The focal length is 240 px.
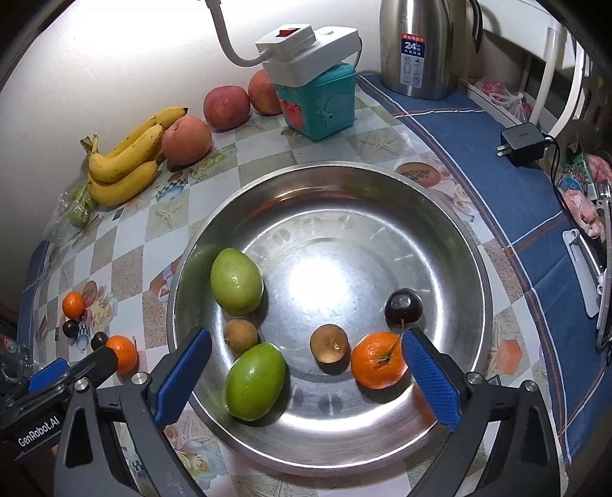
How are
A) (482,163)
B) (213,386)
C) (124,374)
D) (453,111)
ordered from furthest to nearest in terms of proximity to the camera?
(453,111) → (482,163) → (124,374) → (213,386)

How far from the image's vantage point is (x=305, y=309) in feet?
0.574

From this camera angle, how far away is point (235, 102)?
10.61 inches

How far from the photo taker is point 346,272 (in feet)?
0.597

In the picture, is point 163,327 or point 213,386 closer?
point 213,386

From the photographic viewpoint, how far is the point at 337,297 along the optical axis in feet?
0.574

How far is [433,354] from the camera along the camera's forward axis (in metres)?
0.080

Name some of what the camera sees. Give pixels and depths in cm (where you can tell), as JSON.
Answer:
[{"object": "mandarin", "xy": [379, 359], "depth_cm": 12.3}, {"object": "dark plum", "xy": [404, 306], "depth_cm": 14.2}, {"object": "charger", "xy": [522, 143]}, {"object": "steel bowl", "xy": [344, 214], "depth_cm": 20.1}, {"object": "teal box", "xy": [321, 103], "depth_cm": 20.9}, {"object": "steel kettle", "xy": [421, 46]}]

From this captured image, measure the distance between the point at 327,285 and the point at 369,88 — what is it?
1.156 ft

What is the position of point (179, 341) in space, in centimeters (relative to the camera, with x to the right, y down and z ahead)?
(-9.2, 5.8, 14.9)

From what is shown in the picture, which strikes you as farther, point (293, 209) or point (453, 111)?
point (453, 111)

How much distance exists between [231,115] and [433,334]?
0.358 m

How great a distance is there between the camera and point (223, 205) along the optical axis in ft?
0.622

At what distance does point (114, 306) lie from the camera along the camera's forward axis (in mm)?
208

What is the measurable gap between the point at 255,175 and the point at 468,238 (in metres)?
0.217

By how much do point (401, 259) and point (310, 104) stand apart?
0.182m

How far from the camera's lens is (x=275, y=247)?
0.200 m

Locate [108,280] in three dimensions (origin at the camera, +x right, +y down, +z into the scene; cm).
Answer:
(-25.4, 2.3, 22.5)
